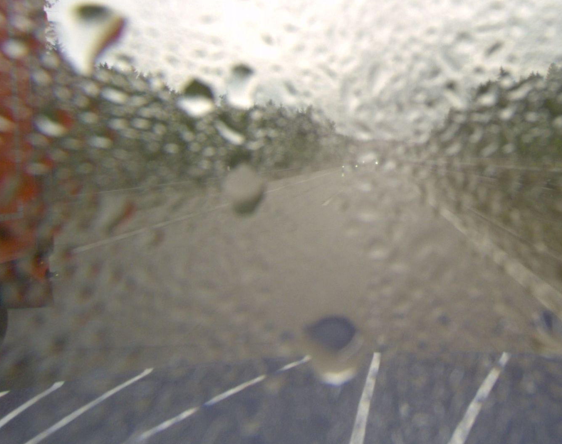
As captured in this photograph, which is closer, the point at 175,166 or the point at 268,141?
the point at 175,166

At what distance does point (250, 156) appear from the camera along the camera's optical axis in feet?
120

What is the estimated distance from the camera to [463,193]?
1344cm

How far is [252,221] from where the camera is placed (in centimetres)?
1093

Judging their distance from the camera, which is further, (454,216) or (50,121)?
(454,216)

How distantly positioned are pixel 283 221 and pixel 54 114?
725cm

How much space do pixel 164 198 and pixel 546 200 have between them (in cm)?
1677

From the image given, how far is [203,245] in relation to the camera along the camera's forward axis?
27.2 feet

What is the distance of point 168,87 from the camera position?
79.7 meters

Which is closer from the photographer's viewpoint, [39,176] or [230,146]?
[39,176]

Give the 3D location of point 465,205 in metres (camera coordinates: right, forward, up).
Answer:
(5.63, 10.81, 0.41)

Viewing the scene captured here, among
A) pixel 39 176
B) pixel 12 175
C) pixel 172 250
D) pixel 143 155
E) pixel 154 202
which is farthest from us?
pixel 143 155

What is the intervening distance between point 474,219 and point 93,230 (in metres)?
8.37

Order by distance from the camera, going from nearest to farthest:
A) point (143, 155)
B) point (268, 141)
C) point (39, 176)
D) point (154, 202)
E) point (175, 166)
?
point (39, 176)
point (154, 202)
point (143, 155)
point (175, 166)
point (268, 141)

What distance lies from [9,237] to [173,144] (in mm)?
21773

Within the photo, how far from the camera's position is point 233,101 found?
222ft

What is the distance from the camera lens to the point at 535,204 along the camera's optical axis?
714 centimetres

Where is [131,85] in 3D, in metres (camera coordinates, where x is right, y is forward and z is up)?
(-7.12, 20.57, 6.82)

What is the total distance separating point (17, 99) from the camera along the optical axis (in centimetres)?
350

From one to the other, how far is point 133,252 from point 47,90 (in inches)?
178

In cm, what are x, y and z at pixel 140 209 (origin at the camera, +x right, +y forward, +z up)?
(-514, 1675, 63)

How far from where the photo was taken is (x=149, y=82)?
81.9 meters

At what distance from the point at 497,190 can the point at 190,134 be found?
19962mm
